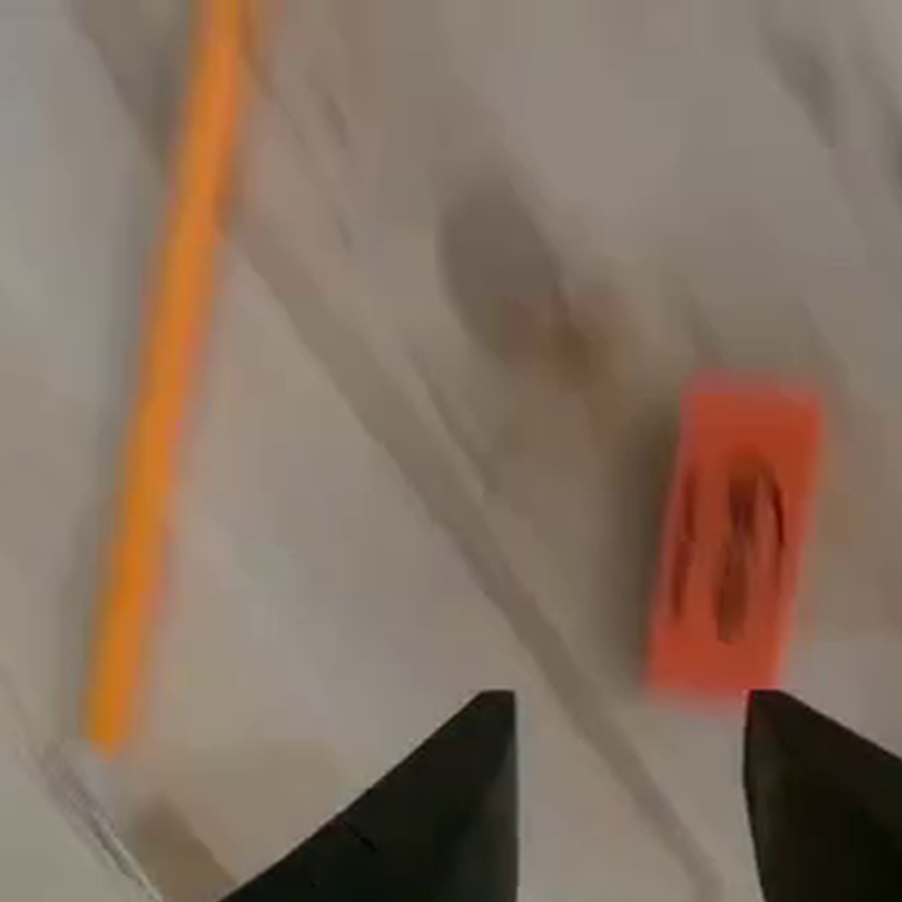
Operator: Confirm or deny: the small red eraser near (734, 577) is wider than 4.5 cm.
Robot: No.
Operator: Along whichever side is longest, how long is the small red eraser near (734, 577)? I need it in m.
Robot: About 0.047 m.
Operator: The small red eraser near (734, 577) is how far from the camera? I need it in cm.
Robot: About 14.1 cm.
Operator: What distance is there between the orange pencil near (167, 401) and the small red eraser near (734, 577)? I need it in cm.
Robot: About 8.8 cm.
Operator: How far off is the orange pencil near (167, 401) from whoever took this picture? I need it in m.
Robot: About 0.151 m.
